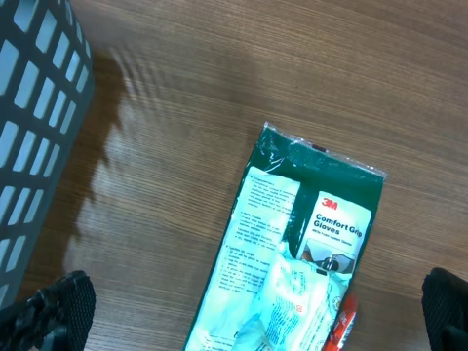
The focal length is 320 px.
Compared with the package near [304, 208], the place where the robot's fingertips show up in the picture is lower.
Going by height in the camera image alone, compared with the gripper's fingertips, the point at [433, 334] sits lower.
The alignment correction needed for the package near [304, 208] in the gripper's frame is 0.043 m to the right and 0.087 m down.
